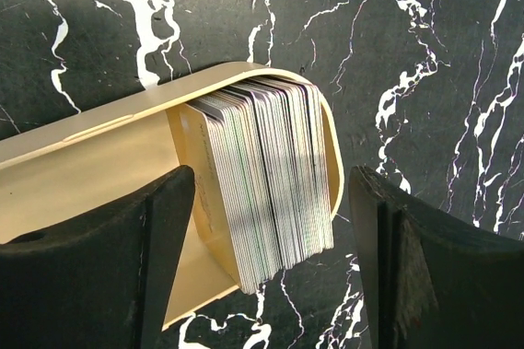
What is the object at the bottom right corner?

It is a dark gripper finger.

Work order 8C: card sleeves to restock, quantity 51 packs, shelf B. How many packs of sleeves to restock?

The work order lists 51 packs of card sleeves.

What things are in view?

A tan tray holding a tightly packed stack of thin cards, with two dark gripper fingers, on a black surface with white veins.

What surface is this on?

Black marble-look surface with white veins

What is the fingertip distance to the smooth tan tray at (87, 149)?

Estimated at 3.5 inches.

